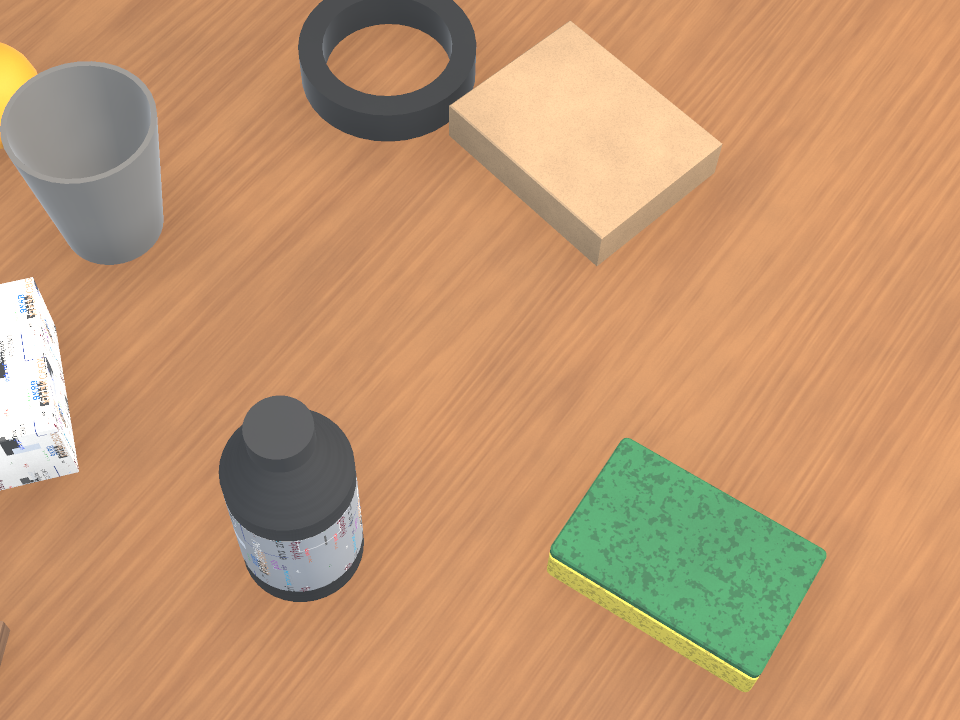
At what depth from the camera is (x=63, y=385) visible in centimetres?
75.2

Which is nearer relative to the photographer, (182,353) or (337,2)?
(182,353)

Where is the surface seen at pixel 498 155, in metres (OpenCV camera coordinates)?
(0.010, -0.115, 0.812)

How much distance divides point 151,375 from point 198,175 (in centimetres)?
13.1

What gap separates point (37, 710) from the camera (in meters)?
0.676

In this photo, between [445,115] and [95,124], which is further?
[445,115]

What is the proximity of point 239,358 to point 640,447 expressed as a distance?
219 mm

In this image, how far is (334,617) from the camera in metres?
0.701

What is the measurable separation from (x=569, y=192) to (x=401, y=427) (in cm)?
16.1

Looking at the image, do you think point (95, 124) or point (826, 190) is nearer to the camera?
point (95, 124)

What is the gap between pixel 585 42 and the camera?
0.846m

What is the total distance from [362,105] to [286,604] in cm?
29.2

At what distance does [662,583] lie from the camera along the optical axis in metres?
0.683

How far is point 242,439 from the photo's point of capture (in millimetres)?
627

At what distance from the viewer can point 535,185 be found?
2.625ft

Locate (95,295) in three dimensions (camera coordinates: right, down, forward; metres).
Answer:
(-0.209, -0.035, 0.787)

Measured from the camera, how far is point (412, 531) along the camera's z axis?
0.724 meters

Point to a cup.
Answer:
(89, 141)
